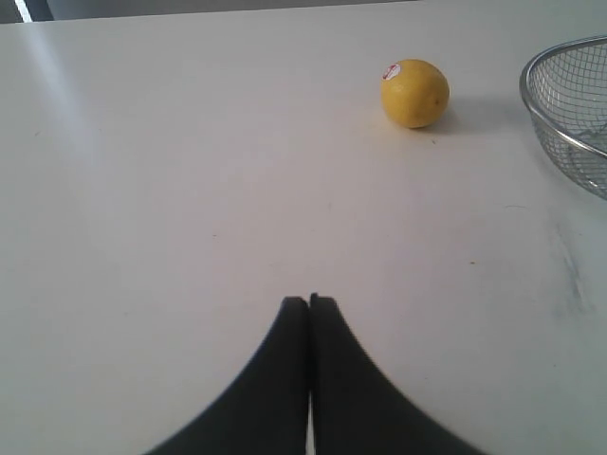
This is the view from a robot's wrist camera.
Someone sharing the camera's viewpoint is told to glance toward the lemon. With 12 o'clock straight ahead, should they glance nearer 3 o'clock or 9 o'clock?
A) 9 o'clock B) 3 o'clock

B) 3 o'clock

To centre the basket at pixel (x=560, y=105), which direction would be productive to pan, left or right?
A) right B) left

A) right

